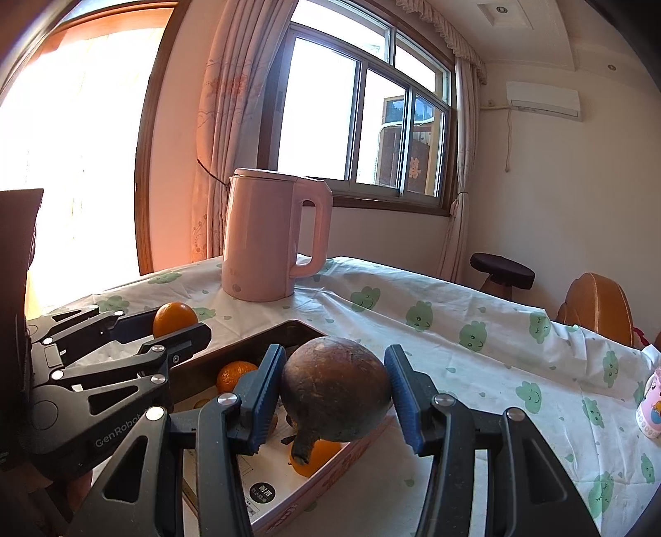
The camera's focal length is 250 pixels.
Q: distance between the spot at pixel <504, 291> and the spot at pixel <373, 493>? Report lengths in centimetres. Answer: 208.5cm
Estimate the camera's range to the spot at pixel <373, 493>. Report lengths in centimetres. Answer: 14.0cm
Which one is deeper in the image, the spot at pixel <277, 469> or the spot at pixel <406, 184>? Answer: The spot at pixel <406, 184>
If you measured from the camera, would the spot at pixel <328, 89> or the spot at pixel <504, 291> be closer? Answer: The spot at pixel <328, 89>
